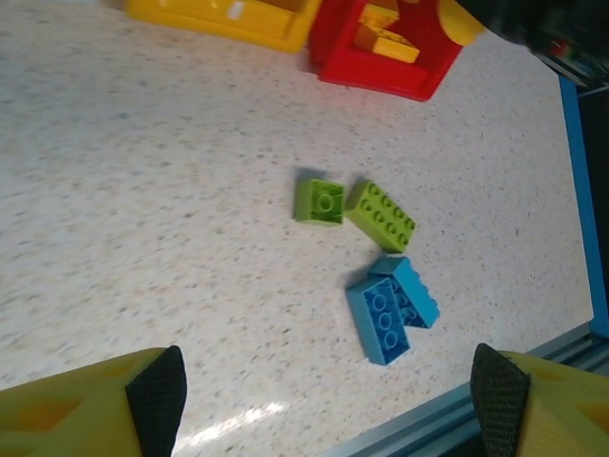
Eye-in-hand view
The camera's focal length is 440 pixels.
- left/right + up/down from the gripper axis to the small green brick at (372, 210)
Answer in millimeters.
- 34 mm to the right, 86 mm down
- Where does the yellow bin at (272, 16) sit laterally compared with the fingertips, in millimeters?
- 40 mm to the left
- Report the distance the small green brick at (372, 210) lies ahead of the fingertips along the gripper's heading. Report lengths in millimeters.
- 249 mm
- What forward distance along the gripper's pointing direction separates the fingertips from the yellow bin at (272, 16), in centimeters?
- 25.4 cm
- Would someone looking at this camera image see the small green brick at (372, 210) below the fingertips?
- no
